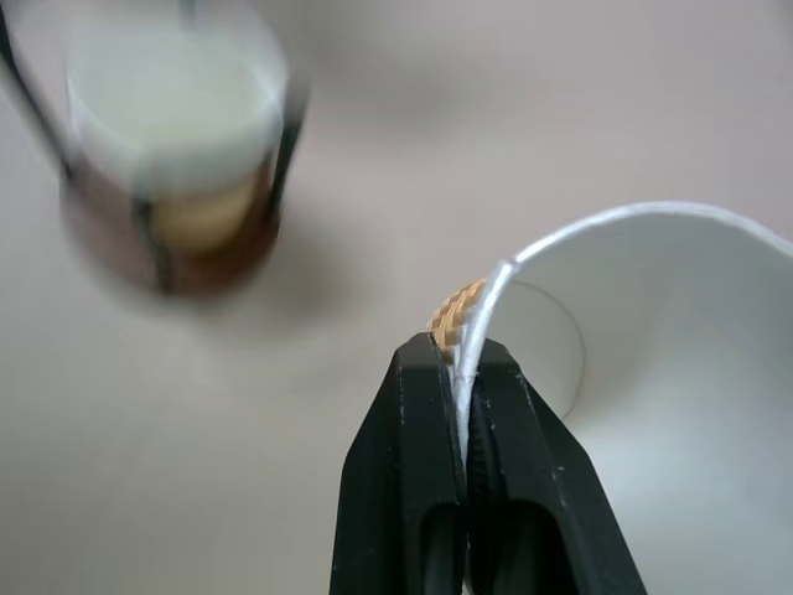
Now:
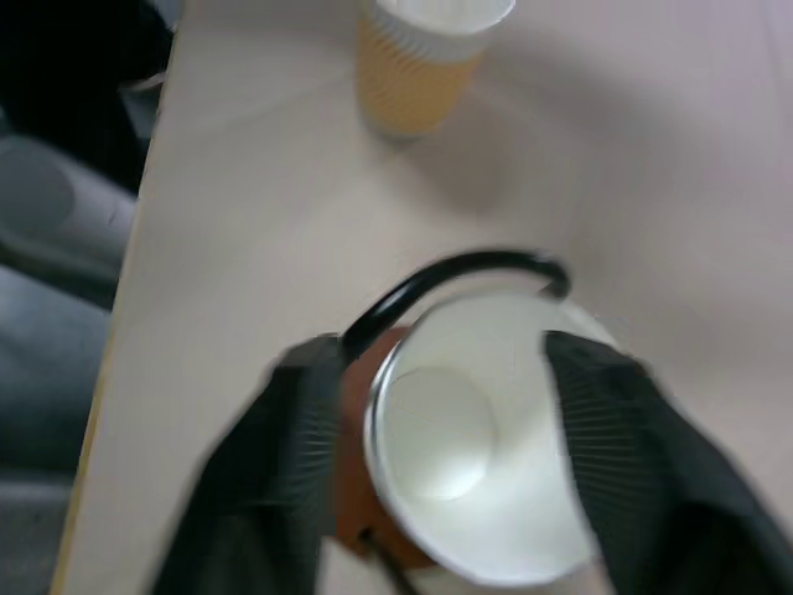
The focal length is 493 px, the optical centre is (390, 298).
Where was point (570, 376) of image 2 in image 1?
on the gripper
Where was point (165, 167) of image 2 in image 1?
out of view
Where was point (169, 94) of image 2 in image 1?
out of view
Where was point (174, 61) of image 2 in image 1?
out of view
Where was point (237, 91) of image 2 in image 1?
out of view
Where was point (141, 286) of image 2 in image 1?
out of view
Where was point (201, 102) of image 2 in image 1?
out of view
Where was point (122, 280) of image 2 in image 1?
out of view
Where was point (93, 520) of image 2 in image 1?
out of view
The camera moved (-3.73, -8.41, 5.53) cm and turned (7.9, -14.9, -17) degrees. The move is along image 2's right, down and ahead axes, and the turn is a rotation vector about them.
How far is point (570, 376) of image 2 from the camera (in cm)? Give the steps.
Same point in image 1: it moves with the camera, so can't triangulate
Estimated depth ~ 9.2 cm
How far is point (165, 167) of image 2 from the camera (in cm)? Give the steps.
Same point in image 1: out of view, so can't triangulate
Estimated depth ~ 23.7 cm
